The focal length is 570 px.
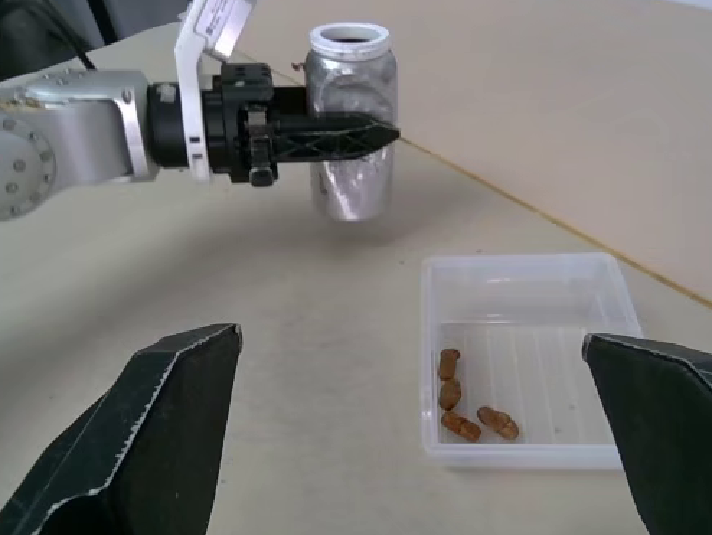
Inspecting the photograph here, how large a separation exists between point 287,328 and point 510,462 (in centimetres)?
13.7

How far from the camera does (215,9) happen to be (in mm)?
280

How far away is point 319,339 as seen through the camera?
30.6 cm

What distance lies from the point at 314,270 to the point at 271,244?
3.9cm

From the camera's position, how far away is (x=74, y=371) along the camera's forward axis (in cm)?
30.6

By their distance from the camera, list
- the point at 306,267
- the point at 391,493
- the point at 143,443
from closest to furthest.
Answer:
the point at 143,443, the point at 391,493, the point at 306,267

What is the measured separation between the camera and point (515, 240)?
0.35 m

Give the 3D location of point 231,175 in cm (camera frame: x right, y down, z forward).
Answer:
(-6.9, -5.1, 31.7)

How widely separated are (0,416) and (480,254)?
0.28m

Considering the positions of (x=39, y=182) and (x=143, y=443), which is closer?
(x=143, y=443)

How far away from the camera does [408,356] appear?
0.959 ft

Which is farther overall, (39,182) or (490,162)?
(490,162)

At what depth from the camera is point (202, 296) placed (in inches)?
13.28

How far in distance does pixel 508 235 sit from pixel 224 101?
0.18 meters

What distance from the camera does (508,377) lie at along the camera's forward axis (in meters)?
0.28

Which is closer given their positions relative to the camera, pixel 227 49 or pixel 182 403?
pixel 182 403

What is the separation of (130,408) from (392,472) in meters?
0.20

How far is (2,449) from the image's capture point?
275 millimetres

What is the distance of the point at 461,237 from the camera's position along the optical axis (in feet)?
1.16

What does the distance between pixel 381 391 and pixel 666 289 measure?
0.17 metres

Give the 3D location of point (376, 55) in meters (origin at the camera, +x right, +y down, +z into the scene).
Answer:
(0.011, -0.111, 0.303)

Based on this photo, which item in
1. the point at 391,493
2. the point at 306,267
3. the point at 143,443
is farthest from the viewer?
the point at 306,267

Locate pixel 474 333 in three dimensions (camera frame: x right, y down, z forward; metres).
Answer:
(0.062, 0.035, 0.298)
